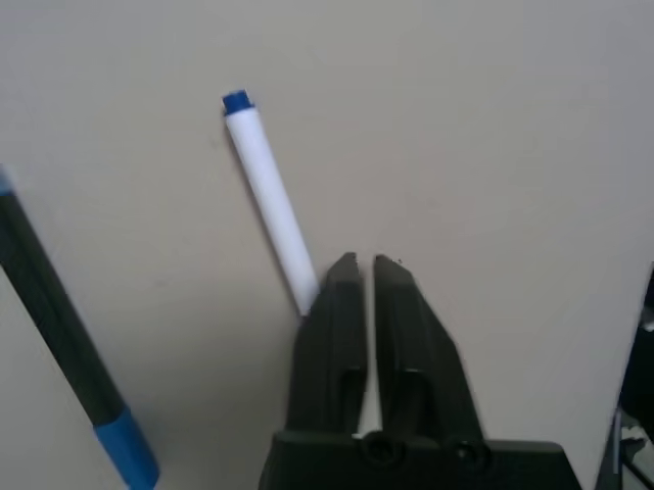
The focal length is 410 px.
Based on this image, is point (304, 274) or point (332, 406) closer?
point (332, 406)

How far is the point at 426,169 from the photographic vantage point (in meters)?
0.134

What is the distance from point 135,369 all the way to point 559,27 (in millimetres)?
184

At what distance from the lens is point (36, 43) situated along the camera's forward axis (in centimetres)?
11.8

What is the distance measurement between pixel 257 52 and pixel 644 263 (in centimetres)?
15.6

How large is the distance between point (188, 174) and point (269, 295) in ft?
0.161

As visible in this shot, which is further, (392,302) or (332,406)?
(392,302)

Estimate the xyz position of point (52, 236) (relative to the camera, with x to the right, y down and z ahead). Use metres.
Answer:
(-0.091, -0.004, 0.133)

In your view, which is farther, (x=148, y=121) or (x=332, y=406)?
(x=148, y=121)

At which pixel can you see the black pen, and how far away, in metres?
[61,348], 0.137 metres

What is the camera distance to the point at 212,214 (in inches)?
5.28

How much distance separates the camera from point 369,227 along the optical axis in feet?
0.453

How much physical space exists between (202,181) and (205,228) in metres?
0.016

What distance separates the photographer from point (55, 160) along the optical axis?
12.7 centimetres

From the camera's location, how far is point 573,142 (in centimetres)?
13.4

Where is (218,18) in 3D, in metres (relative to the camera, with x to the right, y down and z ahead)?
(-0.032, -0.068, 0.119)

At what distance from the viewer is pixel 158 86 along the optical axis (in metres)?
0.123

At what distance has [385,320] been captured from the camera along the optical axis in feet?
0.320
